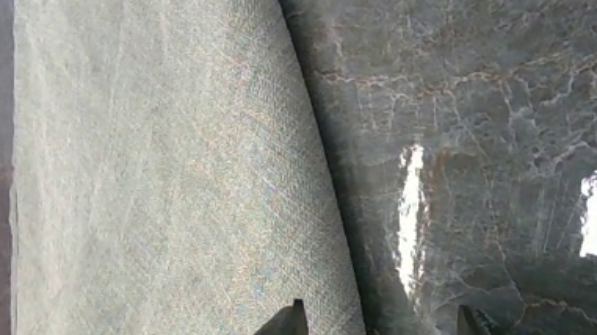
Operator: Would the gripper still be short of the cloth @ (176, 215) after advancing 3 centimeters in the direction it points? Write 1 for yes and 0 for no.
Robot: 1
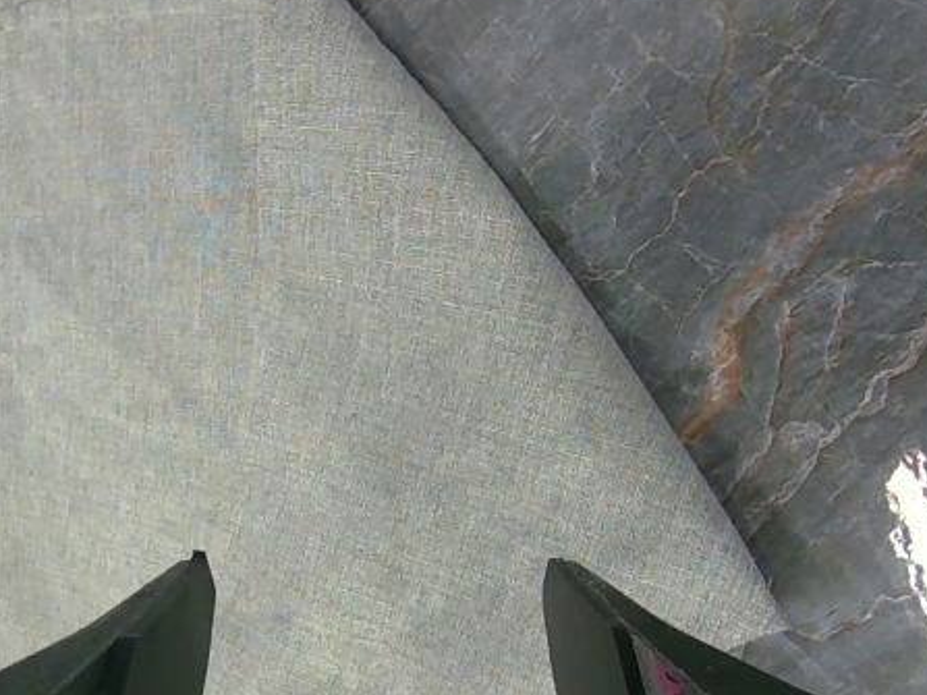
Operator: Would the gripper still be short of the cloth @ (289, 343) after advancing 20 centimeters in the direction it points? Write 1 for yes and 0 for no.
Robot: 0
